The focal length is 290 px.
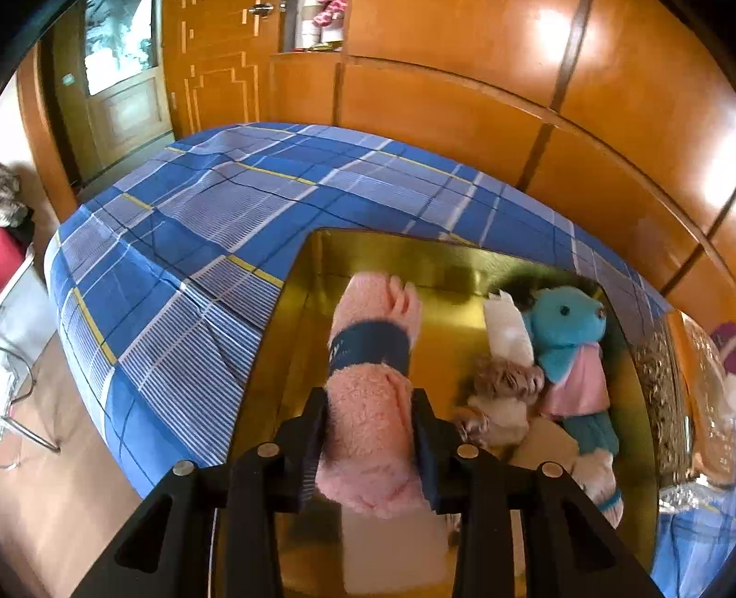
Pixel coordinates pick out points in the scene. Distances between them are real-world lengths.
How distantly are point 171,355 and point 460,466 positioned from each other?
0.21 meters

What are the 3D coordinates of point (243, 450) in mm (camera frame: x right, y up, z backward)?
(-62, -73, -116)

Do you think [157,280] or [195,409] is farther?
[157,280]

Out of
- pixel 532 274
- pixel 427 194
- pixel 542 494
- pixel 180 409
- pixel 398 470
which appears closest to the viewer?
pixel 542 494

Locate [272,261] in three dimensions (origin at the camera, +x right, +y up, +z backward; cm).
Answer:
(-8.9, 3.6, -25.7)

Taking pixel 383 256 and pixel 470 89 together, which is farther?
pixel 470 89

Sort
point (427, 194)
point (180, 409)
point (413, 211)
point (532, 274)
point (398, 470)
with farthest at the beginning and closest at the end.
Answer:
point (427, 194)
point (413, 211)
point (532, 274)
point (180, 409)
point (398, 470)

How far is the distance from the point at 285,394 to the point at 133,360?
13.8cm

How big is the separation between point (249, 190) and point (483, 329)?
0.32 m

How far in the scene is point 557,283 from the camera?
0.22m

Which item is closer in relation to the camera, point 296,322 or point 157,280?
point 296,322

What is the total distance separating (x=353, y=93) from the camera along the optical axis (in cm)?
45.7

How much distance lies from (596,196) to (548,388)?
1.296ft

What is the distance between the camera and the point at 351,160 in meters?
0.40

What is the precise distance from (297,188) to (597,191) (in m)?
0.48

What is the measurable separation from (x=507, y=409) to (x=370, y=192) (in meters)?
0.29

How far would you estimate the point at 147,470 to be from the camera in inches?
5.13

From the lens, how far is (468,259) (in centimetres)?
22.1

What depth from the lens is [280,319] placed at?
0.17 meters

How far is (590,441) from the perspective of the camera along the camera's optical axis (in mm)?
144

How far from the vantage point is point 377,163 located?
0.40 metres

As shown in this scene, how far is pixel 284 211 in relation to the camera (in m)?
0.31

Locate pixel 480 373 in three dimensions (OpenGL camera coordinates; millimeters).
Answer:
(73, -47, -170)
